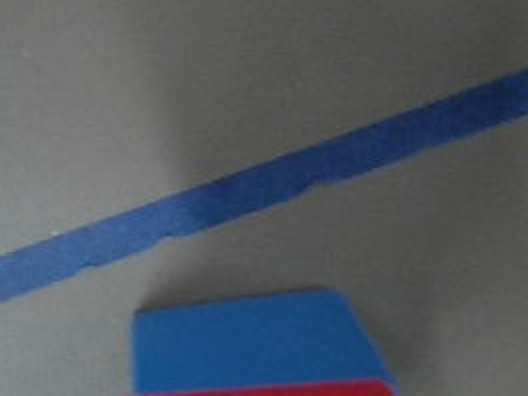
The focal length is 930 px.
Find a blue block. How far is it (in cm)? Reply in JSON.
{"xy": [295, 337], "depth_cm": 19.0}
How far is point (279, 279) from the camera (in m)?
0.210
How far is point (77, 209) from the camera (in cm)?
20.0
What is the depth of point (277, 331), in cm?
19.3
